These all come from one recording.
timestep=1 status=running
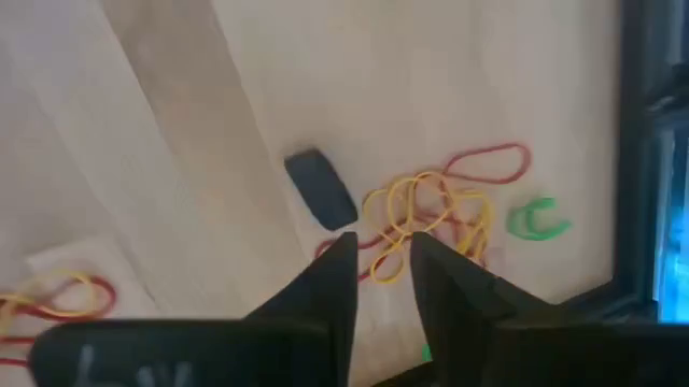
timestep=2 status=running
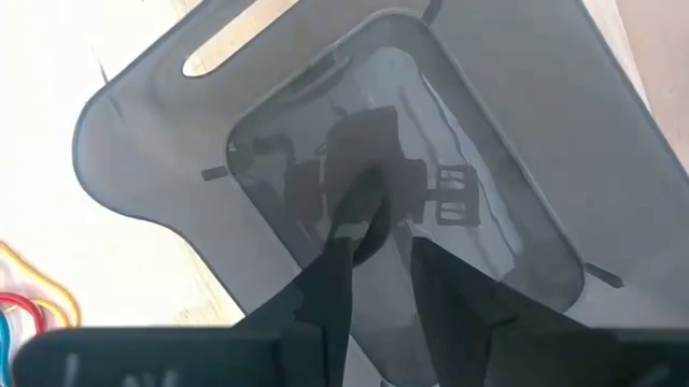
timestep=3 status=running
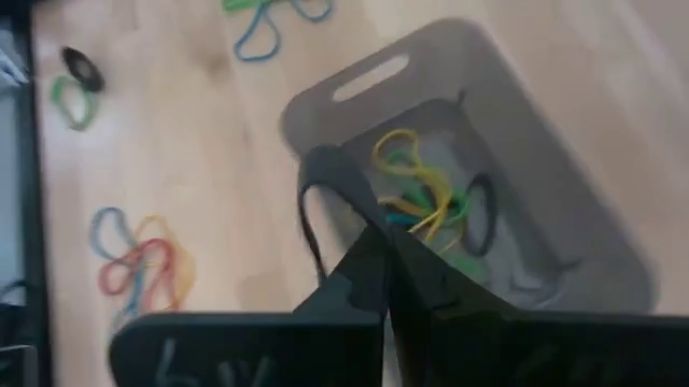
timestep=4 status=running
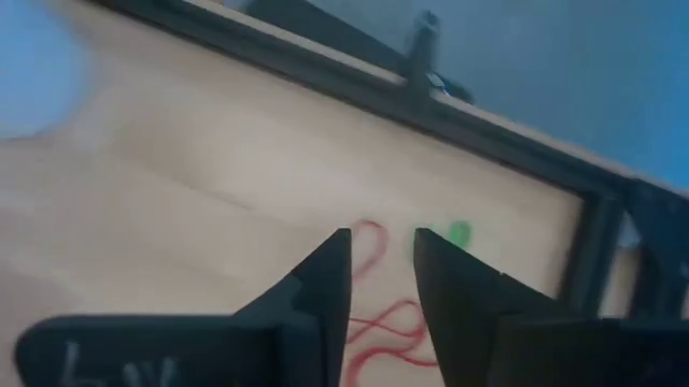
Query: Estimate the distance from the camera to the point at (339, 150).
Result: around 256mm
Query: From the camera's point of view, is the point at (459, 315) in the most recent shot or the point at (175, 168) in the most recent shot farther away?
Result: the point at (175, 168) in the most recent shot
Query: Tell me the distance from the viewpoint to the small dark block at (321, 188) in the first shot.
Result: around 207mm
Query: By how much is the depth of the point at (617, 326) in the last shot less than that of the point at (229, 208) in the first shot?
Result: 165mm
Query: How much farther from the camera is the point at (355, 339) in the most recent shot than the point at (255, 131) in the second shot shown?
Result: 69mm
